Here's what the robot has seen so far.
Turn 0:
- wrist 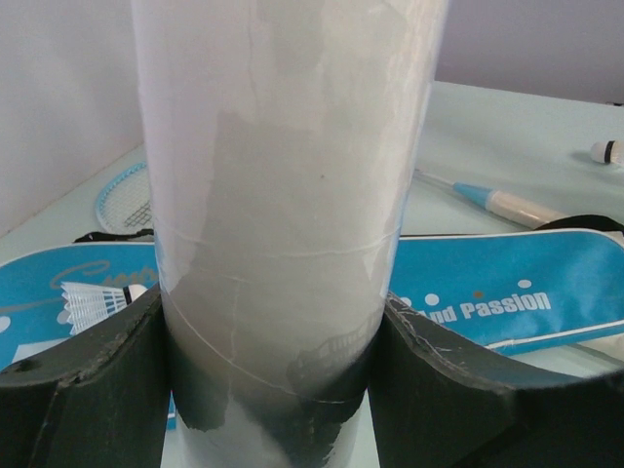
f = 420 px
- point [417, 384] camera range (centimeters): 9.1
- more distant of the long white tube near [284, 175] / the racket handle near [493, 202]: racket handle
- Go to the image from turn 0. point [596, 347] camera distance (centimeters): 35.3
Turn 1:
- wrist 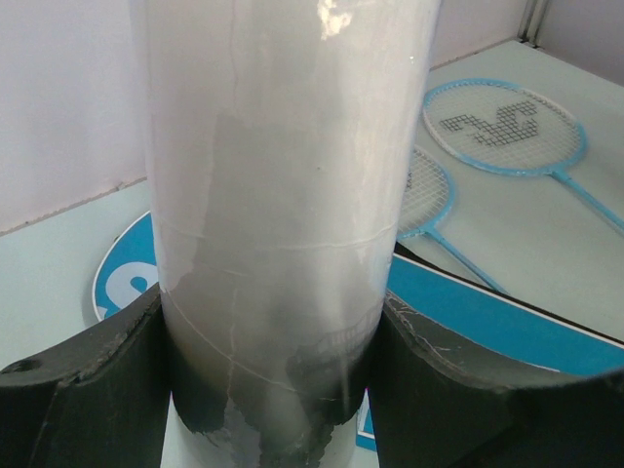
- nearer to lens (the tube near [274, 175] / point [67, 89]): tube near [274, 175]
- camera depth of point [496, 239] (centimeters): 49.3
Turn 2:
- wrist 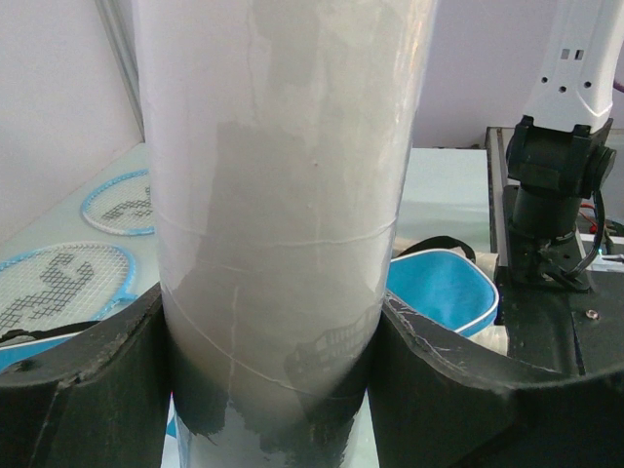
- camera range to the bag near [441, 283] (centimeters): 41.4
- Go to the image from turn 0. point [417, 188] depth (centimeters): 54.0
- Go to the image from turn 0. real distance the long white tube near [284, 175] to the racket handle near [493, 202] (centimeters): 45.8
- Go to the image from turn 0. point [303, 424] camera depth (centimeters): 10.5
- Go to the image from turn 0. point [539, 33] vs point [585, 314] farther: point [539, 33]
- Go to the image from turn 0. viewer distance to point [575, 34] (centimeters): 66.1
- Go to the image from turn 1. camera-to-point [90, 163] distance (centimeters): 56.9
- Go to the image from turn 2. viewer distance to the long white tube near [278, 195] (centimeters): 7.5
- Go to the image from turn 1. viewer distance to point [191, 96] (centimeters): 7.2
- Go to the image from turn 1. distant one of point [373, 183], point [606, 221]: point [606, 221]
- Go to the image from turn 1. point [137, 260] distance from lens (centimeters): 47.5
